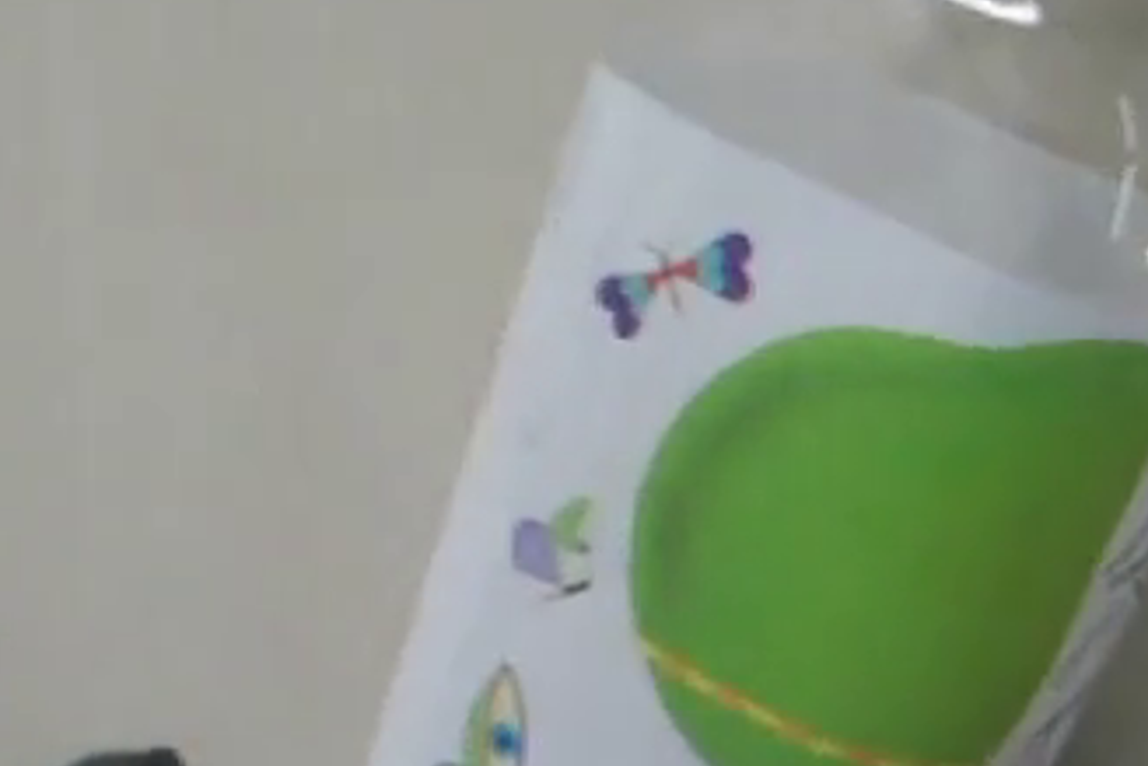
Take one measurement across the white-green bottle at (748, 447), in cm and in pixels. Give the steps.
True size ≈ 6.0 cm
Endpoints: (510, 331), (1121, 628)
Size in the image = √((1121 - 510)² + (628 - 331)²) = 679 px
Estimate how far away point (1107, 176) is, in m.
0.141
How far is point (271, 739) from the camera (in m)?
0.264
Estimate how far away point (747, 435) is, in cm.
14.0
